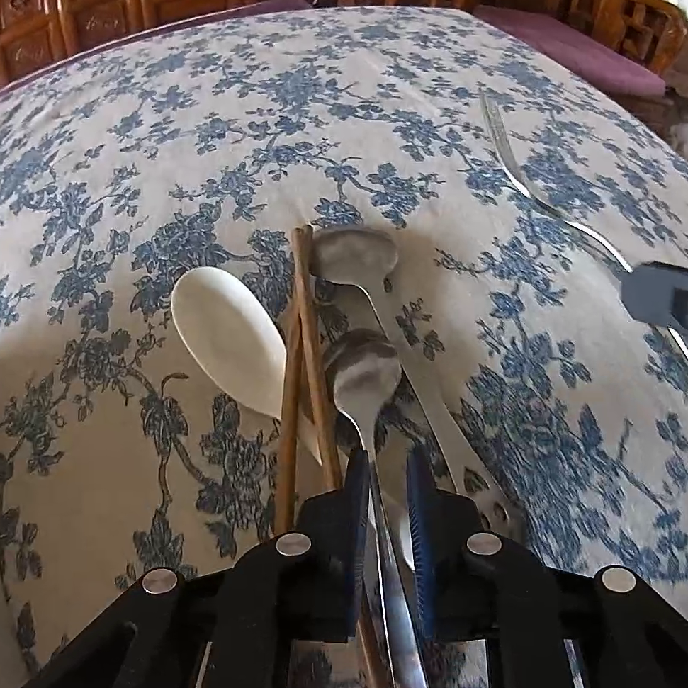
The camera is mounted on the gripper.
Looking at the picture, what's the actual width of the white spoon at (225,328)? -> 3.1 cm
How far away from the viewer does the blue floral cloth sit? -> 19.2 cm
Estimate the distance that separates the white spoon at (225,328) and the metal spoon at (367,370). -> 5.5 cm
